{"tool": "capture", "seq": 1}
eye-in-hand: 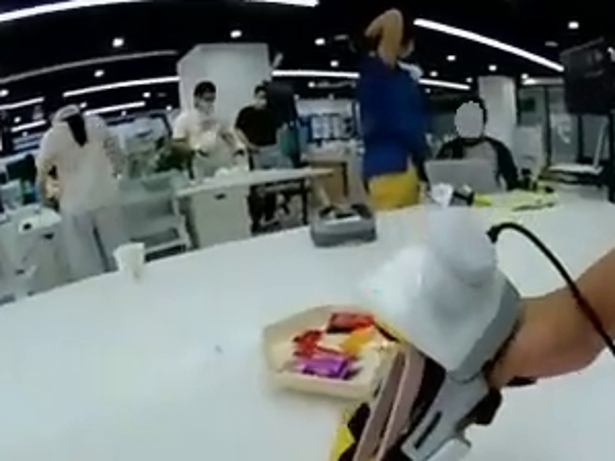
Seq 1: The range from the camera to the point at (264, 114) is 4.31 metres.
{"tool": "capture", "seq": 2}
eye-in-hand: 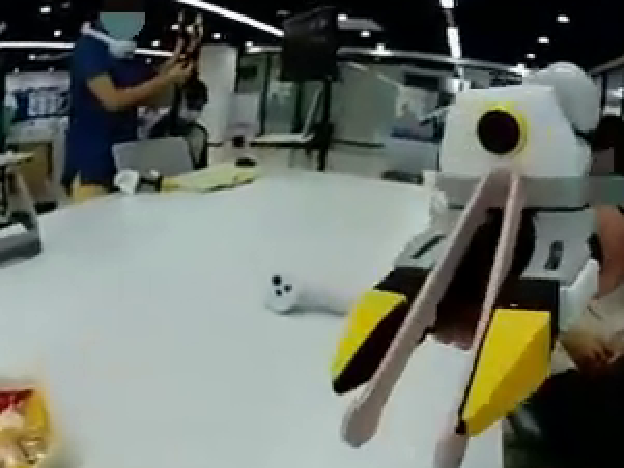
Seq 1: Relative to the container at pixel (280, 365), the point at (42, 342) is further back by 0.15 metres.
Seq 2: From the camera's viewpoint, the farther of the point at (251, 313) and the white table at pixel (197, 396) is the point at (251, 313).
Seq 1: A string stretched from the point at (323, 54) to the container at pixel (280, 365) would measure 6.35 metres.
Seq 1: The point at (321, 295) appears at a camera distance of 0.73 metres.
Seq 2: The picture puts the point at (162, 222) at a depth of 1.04 metres.
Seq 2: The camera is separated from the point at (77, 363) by 0.46 metres.
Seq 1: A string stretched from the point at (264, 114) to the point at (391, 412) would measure 4.29 metres.
